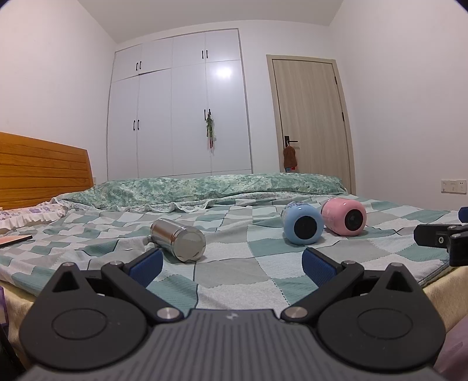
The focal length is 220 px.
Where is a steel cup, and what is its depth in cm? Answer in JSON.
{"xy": [179, 239], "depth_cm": 36.1}
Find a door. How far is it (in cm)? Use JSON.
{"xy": [310, 114], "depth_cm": 233.1}
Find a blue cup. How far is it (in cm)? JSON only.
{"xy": [303, 223], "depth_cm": 40.5}
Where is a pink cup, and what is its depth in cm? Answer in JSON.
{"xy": [344, 216], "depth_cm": 41.3}
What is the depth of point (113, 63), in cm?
228.3
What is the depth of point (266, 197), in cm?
109.4
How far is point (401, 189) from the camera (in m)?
1.56
